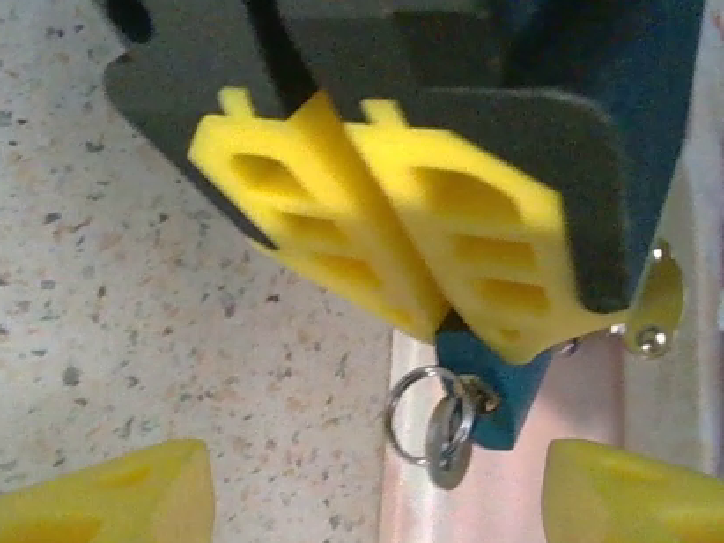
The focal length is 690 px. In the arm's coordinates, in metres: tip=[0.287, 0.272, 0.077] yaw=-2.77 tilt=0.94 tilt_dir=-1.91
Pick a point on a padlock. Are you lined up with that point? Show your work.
Padlock: pixel (654, 305)
Where the gripper would land if it went straight down: (163, 435)
Offset right in the picture ≈ 0.058 m
Offset up in the picture ≈ 0.023 m
Picture right, in the arm's axes = (cos(yaw), sin(yaw)) = (cos(-2.77), sin(-2.77)) = (-0.932, -0.363)
Picture up, in the arm's axes = (-sin(yaw), cos(yaw)) = (0.363, -0.932)
Move = offset right · picture right + offset up · picture up = 0.058 · (-0.932, -0.363) + 0.023 · (0.363, -0.932) = (-0.046, -0.042) m
New position = tip + move = (0.287, 0.272) + (-0.046, -0.042) = (0.241, 0.230) m
Length of the move = √((-0.046)² + (-0.042)²) = 0.062 m
Lined up (within 0.02 m)? 0.062 ≥ 0.02, so no
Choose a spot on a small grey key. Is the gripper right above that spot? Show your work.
Small grey key: pixel (448, 445)
Where the gripper would land if it went straight down: (163, 435)
Offset right in the picture ≈ 0.017 m
Offset up in the picture ≈ 0.002 m
Picture right, in the arm's axes = (cos(yaw), sin(yaw)) = (cos(-2.77), sin(-2.77)) = (-0.932, -0.363)
Picture up, in the arm's axes = (-sin(yaw), cos(yaw)) = (0.363, -0.932)
Move = offset right · picture right + offset up · picture up = 0.017 · (-0.932, -0.363) + 0.002 · (0.363, -0.932) = (-0.015, -0.008) m
New position = tip + move = (0.287, 0.272) + (-0.015, -0.008) = (0.272, 0.264) m
Length of the move = √((-0.015)² + (-0.008)²) = 0.017 m
Lined up (within 0.02 m)? 0.017 < 0.02, so yes
